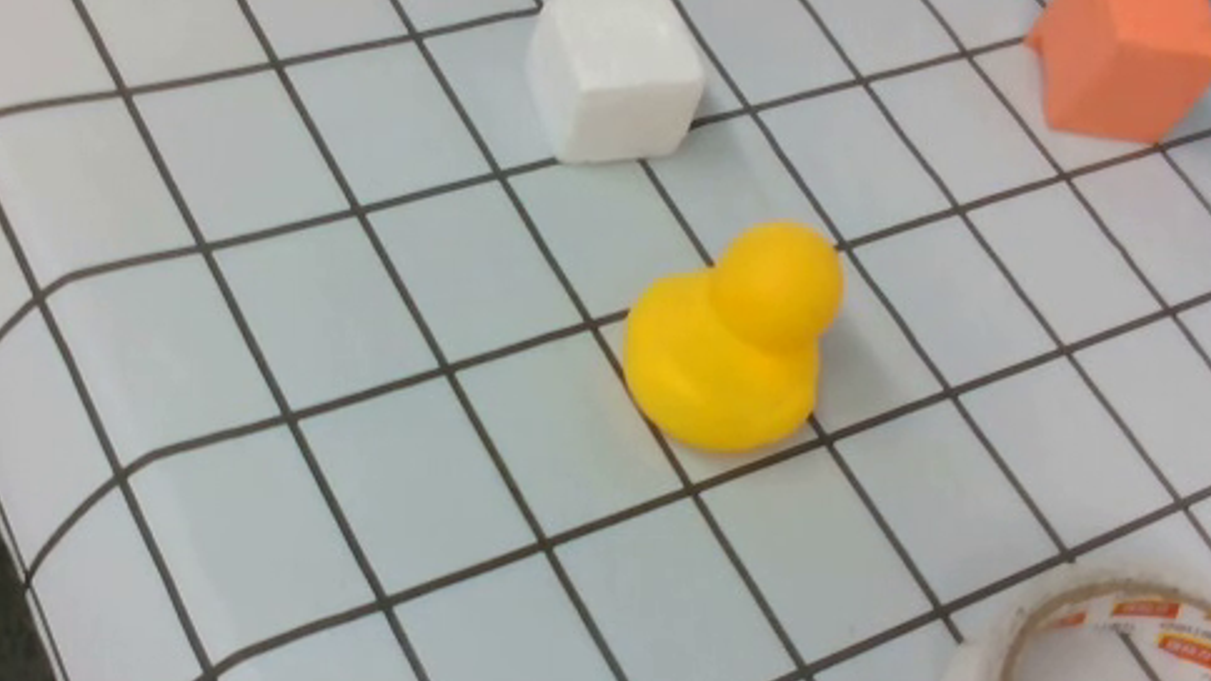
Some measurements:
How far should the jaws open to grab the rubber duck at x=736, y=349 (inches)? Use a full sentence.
Edge to edge, the rubber duck at x=736, y=349 spans 1.8 in.
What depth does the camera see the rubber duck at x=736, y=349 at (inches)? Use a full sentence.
In this image, the depth of the rubber duck at x=736, y=349 is roughly 13.9 in.
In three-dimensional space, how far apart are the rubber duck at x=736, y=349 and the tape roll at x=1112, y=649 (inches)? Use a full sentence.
A string stretched from the rubber duck at x=736, y=349 to the tape roll at x=1112, y=649 would measure 4.4 in.
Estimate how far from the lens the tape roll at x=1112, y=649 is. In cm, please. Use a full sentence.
The distance from the camera to the tape roll at x=1112, y=649 is 35.4 cm.
